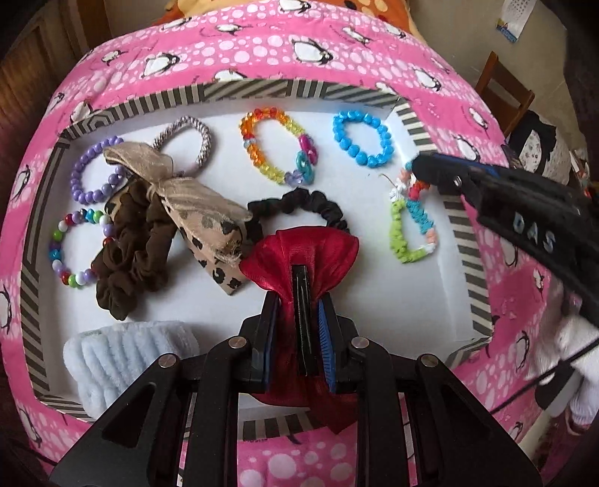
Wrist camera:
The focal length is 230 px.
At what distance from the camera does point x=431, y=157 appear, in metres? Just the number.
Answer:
0.119
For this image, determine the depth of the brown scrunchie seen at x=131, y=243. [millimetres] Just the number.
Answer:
109
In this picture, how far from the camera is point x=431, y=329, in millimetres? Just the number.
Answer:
145
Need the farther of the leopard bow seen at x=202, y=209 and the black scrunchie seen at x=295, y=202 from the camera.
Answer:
black scrunchie
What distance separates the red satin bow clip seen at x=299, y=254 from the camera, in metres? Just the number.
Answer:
0.115
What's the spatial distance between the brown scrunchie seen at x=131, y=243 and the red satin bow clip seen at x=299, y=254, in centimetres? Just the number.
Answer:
9.8
